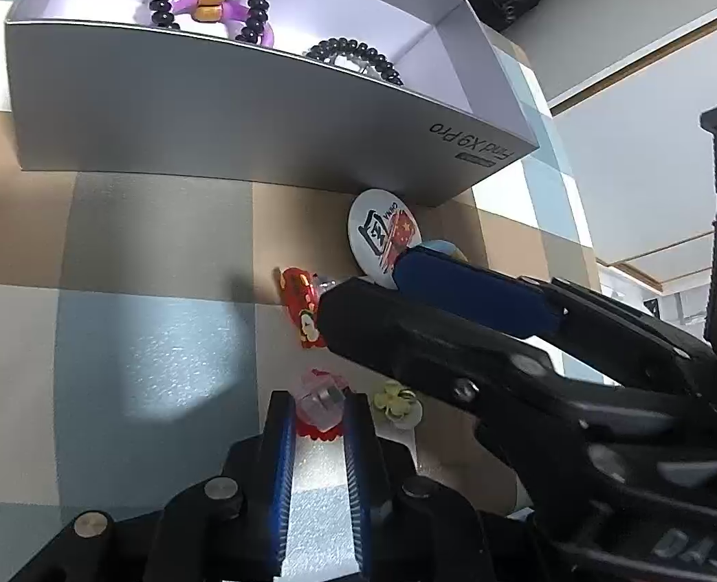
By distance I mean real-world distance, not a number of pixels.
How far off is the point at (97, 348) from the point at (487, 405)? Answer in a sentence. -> The point at (487, 405) and the point at (97, 348) sit about 10.2 cm from each other.
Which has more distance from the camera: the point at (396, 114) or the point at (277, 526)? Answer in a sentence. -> Given the point at (277, 526) and the point at (396, 114), the farther one from the lens is the point at (396, 114).
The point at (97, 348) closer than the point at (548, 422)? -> No
